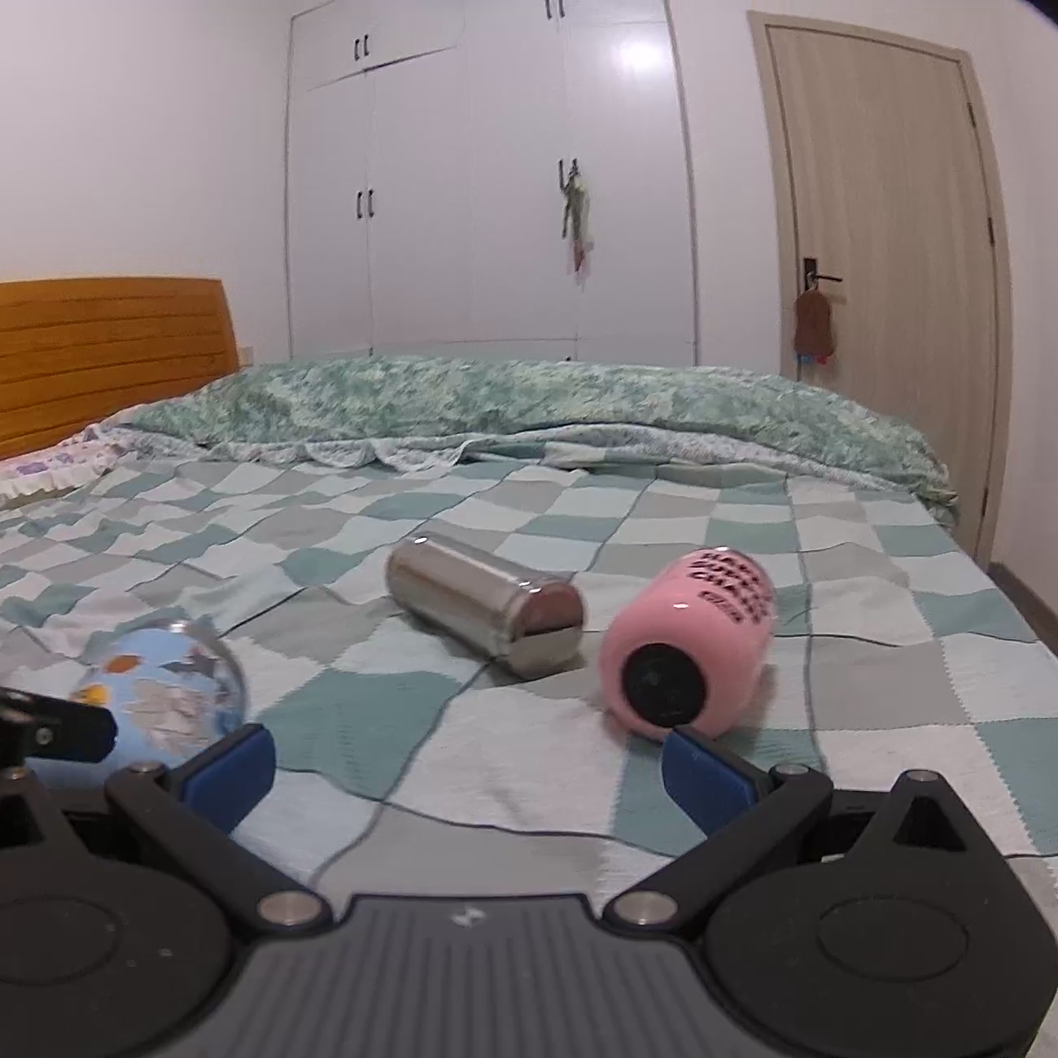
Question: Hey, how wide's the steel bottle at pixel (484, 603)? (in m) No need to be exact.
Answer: 0.06 metres

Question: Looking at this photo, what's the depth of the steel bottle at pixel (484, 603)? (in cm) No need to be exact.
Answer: 37 centimetres

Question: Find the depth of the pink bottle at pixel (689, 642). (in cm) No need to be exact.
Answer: 27 centimetres

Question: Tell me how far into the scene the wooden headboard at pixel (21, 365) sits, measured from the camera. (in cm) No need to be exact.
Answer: 126 centimetres

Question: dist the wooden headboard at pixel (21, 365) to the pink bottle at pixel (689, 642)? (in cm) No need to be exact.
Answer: 179 centimetres

